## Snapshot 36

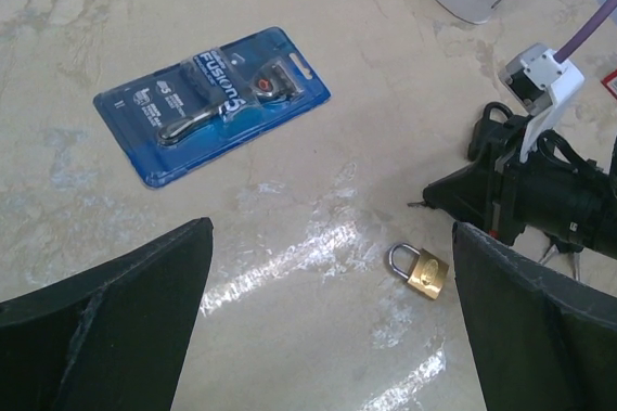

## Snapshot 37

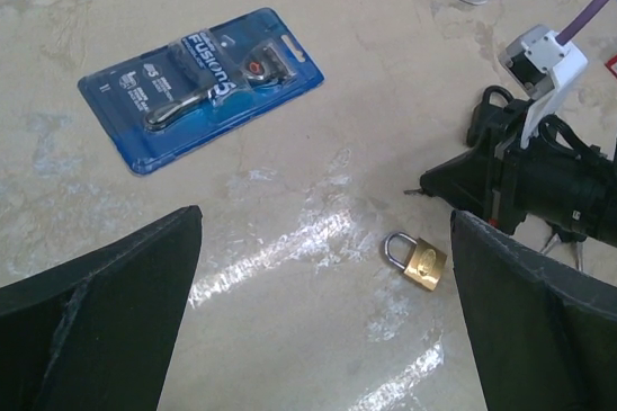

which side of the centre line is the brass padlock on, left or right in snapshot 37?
right

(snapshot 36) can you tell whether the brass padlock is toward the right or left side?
right

